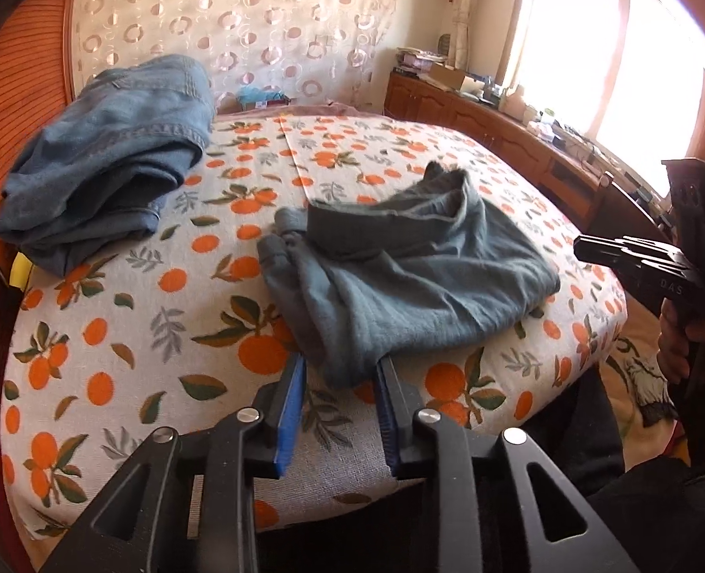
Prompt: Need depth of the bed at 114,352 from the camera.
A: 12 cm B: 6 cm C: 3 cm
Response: A: 12 cm

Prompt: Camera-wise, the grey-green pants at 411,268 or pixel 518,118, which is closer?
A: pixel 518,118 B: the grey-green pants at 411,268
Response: B: the grey-green pants at 411,268

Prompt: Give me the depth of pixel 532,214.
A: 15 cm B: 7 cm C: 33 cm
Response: C: 33 cm

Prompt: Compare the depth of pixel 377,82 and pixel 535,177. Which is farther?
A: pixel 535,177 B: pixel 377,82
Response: B: pixel 377,82

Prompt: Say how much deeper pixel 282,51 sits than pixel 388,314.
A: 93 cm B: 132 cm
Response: B: 132 cm

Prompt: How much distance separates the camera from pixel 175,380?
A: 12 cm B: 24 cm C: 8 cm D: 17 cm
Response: A: 12 cm

